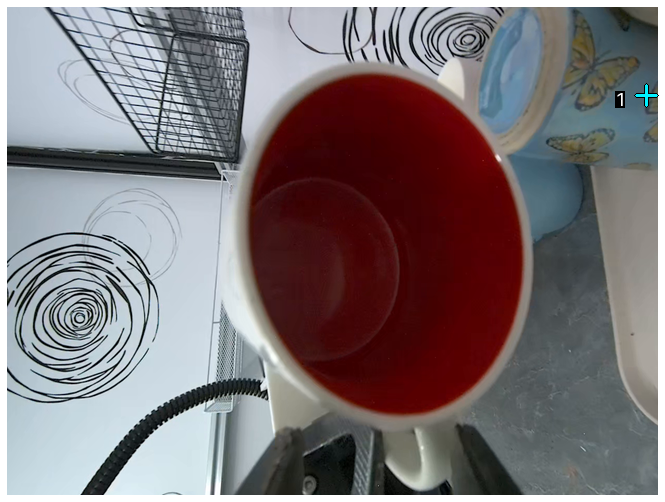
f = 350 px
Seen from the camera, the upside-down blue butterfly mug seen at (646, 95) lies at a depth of 7.1 in.
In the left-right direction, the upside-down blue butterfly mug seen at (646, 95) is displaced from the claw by 5.6 in right.
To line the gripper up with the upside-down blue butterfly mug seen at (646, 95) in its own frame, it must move 2.8 in up.
